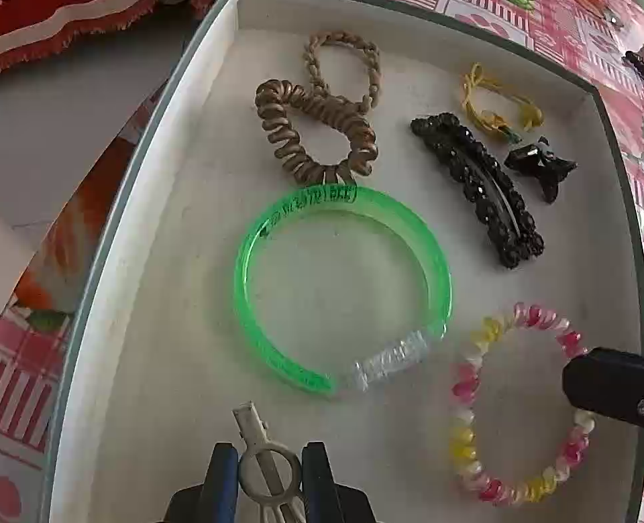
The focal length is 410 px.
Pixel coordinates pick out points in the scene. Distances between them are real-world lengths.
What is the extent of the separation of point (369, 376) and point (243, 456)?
0.05 m

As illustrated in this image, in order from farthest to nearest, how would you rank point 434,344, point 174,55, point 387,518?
point 174,55
point 434,344
point 387,518

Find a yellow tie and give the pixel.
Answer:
(488, 105)

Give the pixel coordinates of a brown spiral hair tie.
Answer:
(300, 153)

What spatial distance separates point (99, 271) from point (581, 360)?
0.16 meters

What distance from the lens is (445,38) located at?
0.649 feet

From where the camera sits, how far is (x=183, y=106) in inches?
6.16

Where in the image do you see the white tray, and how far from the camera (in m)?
(159, 265), 0.147 m

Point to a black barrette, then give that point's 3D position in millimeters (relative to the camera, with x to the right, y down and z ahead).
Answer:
(480,186), at (70, -35, 172)

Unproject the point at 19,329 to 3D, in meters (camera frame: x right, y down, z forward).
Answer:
(-0.103, 0.019, 0.113)

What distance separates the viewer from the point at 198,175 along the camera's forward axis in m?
0.16

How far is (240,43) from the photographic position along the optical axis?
0.20 metres

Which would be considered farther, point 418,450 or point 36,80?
point 36,80

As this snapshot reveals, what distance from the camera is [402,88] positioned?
198 mm

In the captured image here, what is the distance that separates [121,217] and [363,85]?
0.13m

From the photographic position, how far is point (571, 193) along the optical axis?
19.3 centimetres

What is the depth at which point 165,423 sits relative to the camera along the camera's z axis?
4.97 inches

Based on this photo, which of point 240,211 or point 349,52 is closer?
point 240,211

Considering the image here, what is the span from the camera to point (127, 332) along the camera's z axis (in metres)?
0.14

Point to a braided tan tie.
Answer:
(367, 58)

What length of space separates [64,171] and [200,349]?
836 millimetres

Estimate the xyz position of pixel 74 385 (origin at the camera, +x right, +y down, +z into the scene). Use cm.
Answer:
(-7.2, 3.4, 10.1)

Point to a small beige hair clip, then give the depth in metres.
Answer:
[270,478], 0.112 metres
